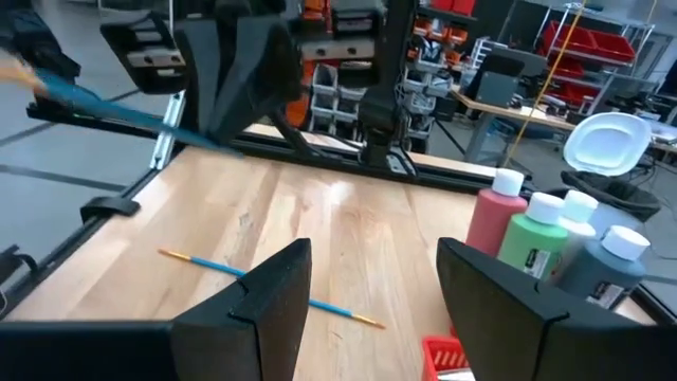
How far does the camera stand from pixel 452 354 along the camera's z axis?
0.29 metres

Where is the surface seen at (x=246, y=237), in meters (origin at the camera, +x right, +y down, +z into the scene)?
(-0.121, 0.058, 0.443)

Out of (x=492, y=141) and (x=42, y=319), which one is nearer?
(x=42, y=319)

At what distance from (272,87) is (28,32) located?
583 millimetres

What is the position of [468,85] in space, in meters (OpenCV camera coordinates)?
(0.829, -0.698, 2.206)

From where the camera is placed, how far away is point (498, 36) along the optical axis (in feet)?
14.43

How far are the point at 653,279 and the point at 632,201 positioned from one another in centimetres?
80.4

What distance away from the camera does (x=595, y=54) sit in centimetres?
388.1

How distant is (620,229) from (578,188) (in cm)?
180.5

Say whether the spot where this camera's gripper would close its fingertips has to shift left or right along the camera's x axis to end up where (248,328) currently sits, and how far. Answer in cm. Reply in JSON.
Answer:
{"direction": "left", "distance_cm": 2.6}

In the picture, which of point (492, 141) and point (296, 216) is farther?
point (492, 141)

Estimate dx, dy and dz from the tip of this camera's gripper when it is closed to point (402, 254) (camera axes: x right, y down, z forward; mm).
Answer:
(76, 68, 368)

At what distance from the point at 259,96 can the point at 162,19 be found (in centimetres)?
9.2

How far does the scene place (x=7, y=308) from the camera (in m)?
0.29

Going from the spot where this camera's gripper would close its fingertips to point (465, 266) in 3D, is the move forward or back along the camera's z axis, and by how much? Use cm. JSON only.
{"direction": "back", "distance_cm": 2.3}

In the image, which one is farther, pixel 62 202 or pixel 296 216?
pixel 62 202

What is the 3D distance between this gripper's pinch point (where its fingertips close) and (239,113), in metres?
0.12

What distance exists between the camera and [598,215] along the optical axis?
1.73m

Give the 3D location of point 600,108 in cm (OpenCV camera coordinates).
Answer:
(279.6, -90.7, 363.2)

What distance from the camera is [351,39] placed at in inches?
8.73

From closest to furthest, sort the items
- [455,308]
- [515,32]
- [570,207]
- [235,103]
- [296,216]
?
[455,308], [235,103], [570,207], [296,216], [515,32]

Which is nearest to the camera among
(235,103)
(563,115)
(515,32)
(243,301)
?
(243,301)

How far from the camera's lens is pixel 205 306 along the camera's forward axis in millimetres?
63

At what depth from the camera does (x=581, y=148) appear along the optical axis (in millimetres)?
1887

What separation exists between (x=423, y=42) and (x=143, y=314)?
2098 millimetres

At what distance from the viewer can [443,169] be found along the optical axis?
0.73 m

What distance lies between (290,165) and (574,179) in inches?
70.59
